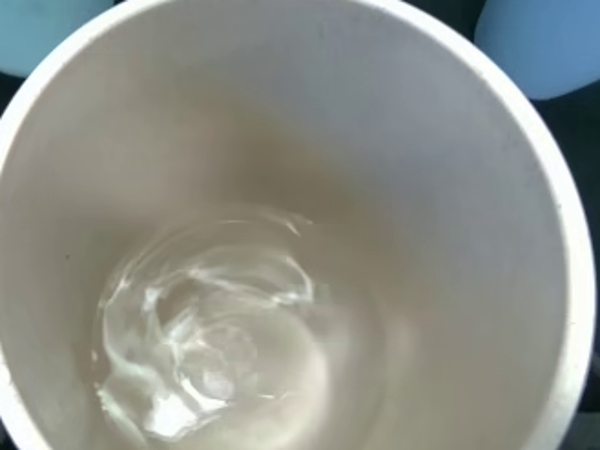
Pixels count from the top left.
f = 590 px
The straight-line distance between the surface at [484, 28] and the teal cup at [10, 0] is 193 millimeters.
From where the picture was taken, the teal cup at [10, 0] is about 190 millimeters away.
Seen from the camera, of the surface at [522, 86] and the surface at [493, 257] the further one is the surface at [522, 86].
Of the surface at [579, 117] and the surface at [568, 376], the lower depth value goes to the surface at [568, 376].
